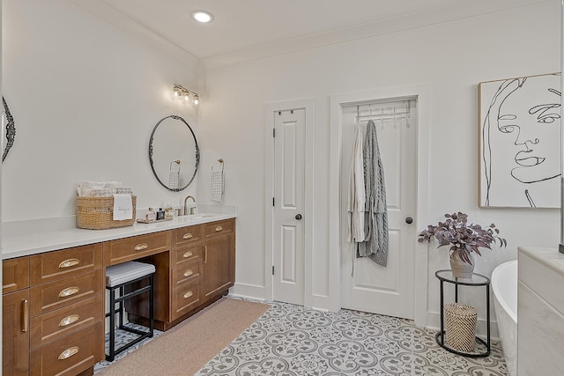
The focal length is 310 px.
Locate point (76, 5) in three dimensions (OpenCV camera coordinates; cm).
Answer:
(-163, -144, 247)

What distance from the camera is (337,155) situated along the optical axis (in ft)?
10.2

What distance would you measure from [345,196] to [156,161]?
78.2 inches

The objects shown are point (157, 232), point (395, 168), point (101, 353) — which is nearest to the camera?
point (101, 353)

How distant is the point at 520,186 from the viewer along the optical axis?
8.08 ft

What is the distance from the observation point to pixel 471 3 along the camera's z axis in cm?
259

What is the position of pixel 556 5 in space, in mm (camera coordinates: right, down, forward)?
(2137, -1420, 2428)

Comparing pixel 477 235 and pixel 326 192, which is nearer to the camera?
pixel 477 235

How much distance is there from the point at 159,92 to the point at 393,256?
2.90m

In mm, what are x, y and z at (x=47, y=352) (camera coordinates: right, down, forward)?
(-1332, 935, 1769)

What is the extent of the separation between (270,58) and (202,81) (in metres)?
0.93

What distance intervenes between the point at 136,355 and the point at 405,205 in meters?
2.58

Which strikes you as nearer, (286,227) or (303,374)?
(303,374)

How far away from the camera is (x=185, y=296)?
2.83 m

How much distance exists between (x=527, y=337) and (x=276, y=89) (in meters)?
3.07

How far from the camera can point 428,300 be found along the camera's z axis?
2791mm

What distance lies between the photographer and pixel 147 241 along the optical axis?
2449 mm

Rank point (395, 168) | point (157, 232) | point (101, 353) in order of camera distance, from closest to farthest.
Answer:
point (101, 353) < point (157, 232) < point (395, 168)

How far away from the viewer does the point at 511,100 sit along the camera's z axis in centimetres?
249

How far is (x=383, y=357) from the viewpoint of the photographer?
2303mm

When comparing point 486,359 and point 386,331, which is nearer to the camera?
point 486,359

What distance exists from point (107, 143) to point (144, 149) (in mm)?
411

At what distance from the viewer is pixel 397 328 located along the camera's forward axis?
2.77 metres
